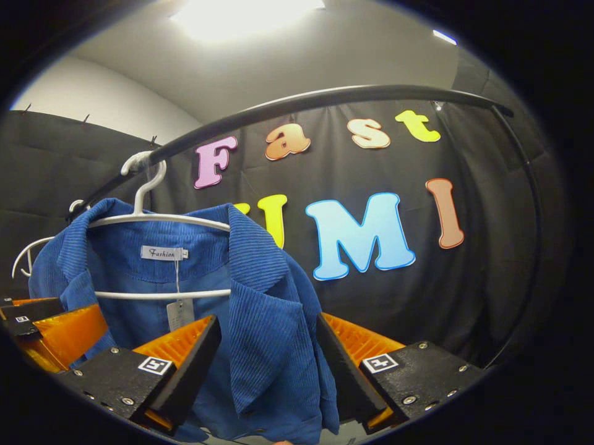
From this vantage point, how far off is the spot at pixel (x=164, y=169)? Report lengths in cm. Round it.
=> 19 cm.
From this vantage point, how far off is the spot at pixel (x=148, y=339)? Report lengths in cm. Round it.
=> 14 cm.
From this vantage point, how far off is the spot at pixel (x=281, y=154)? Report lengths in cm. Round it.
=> 86 cm.
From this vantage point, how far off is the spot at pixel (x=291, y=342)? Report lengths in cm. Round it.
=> 17 cm.
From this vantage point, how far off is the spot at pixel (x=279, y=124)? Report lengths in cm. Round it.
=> 94 cm.
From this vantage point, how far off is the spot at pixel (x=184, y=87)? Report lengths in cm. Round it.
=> 137 cm.
